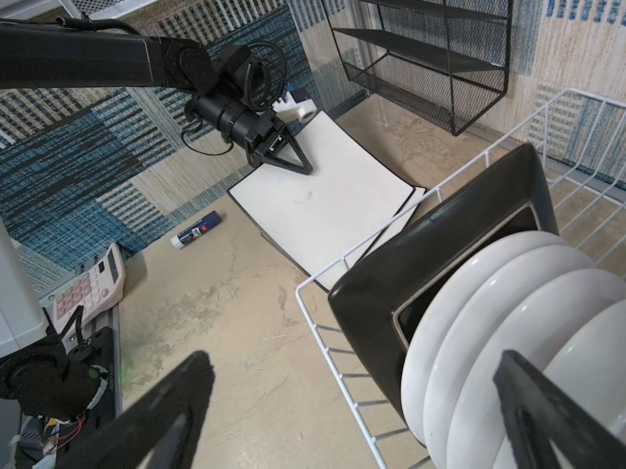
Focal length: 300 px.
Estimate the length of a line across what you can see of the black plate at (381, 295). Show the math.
Real span ≈ 20.2 cm
Edge pixels: (360, 359), (536, 152)
Span in the image = √((536 - 360)² + (359 - 152)²) = 272 px
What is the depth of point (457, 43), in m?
0.52
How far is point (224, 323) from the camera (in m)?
0.46
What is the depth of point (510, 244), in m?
0.21
